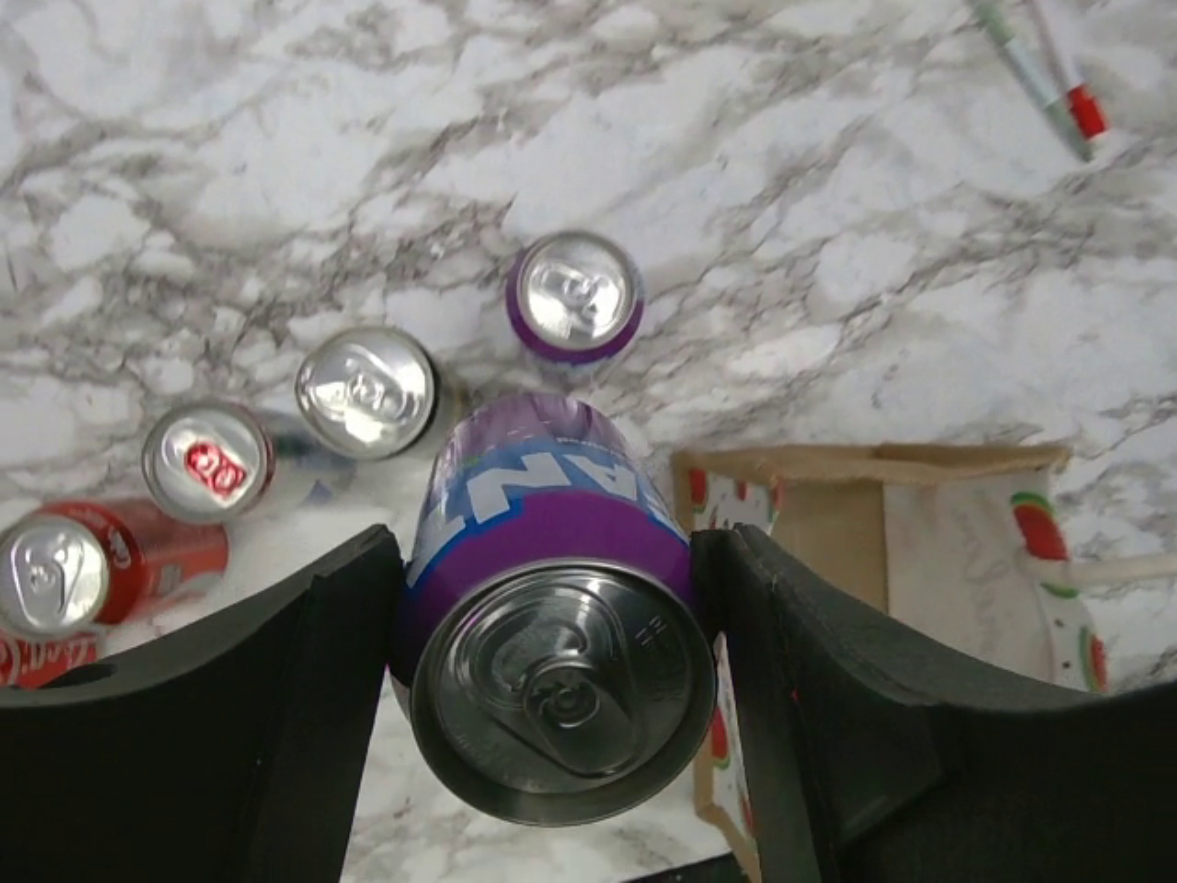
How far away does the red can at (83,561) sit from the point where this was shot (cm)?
About 30.7 cm

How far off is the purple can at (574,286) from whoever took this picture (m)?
About 0.326 m

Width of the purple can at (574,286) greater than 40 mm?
Yes

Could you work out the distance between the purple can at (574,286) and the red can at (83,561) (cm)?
About 24.5 cm

